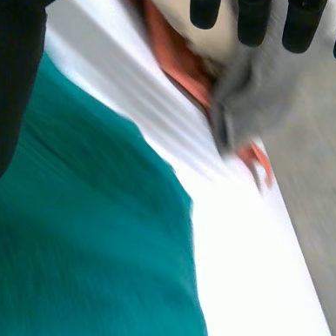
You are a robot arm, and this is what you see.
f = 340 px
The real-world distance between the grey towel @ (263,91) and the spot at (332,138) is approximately 35.7 cm.
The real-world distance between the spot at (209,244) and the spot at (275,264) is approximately 18.5 cm.
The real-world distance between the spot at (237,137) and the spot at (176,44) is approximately 14.0 cm.
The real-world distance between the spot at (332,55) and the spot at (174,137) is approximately 60.0 cm.
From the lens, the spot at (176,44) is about 42.5 cm away.
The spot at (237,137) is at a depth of 44.4 cm.
